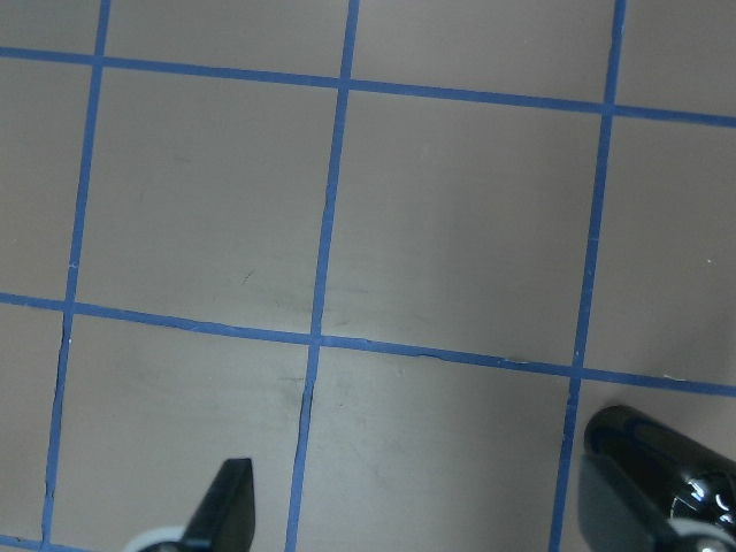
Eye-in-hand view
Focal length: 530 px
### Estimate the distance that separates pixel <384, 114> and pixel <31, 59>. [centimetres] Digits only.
34.8

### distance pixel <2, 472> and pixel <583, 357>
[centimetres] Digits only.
56.8

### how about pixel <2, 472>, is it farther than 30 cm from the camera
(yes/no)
Yes.

